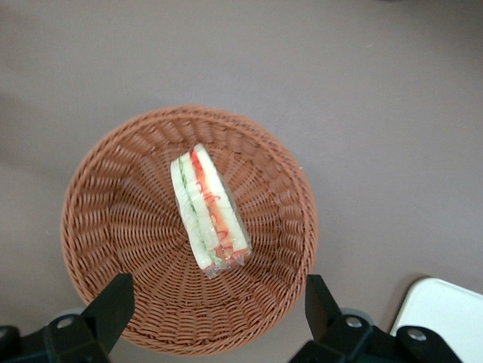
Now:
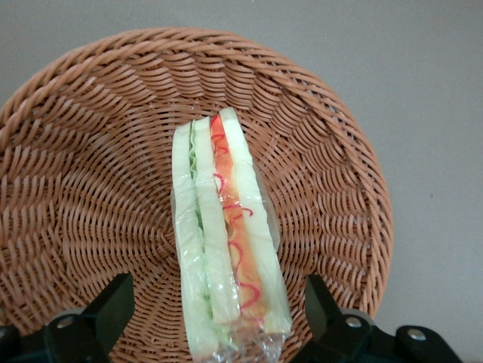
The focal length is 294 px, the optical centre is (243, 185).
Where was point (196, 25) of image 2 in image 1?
[170, 99]
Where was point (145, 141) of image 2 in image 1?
[154, 175]
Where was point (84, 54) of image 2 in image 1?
[113, 134]
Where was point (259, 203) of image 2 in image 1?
[223, 191]
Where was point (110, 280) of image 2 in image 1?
[151, 268]
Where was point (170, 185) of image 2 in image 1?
[174, 197]
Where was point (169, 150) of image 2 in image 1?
[170, 177]
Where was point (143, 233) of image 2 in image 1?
[165, 232]
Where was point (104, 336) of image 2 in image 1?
on the gripper
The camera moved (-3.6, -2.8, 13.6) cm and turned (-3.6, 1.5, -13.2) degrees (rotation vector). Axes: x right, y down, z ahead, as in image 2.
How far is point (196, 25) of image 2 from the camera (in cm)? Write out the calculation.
Same point in image 1: (170, 99)
Lens distortion: small
Corrected for the turn = (170, 99) rotated by (3.6, -1.5, 13.2) degrees = (185, 62)
Shift in y = 62 − 25 = 37 px
Pixels from centre = 62 − 185 = -123 px
Depth = (focal length × move down − pixels from centre × move ahead) / shift = (294 × (-2.8) − (-123) × 13.6) / 37 = (-823.2 − (-1672.8)) / 37 = 849.6 / 37 = 23.0 cm
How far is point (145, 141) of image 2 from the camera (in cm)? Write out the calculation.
Same point in image 1: (154, 175)
Lens distortion: small
Corrected for the turn = (154, 175) rotated by (3.6, -1.5, 13.2) degrees = (152, 135)
Shift in x = 152 − 145 = 7 px, too small to triangulate
Depth ≈ 23.1 cm
